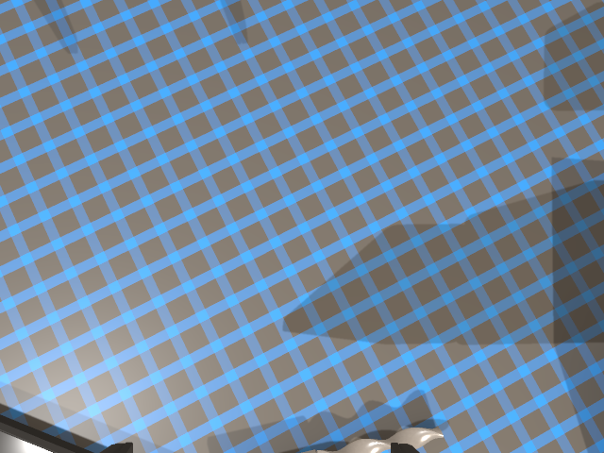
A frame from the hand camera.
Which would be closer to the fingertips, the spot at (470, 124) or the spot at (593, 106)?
spot at (470, 124)
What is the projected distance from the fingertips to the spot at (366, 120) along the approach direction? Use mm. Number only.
91
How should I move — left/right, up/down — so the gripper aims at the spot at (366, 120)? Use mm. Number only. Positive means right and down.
+36, -90
